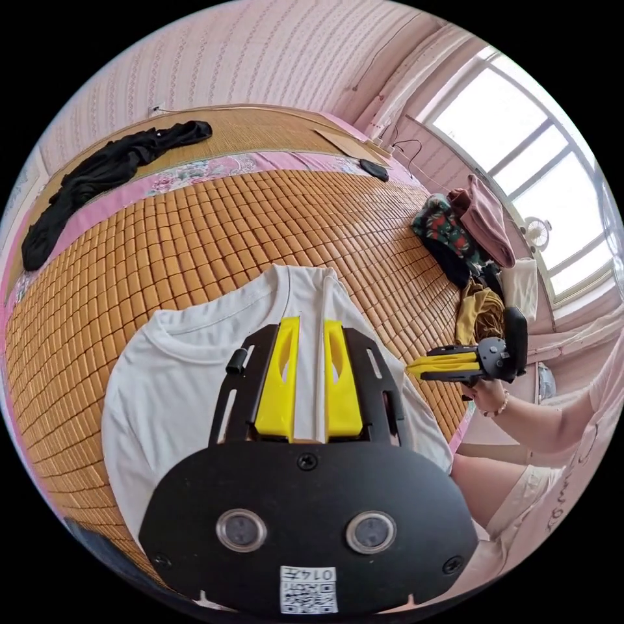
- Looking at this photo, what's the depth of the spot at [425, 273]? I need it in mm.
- 479 millimetres
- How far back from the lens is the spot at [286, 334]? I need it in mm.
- 105 millimetres
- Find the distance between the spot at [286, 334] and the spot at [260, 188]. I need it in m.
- 0.419 metres
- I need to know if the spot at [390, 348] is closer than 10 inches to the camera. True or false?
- false
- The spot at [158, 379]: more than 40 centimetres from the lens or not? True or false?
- false
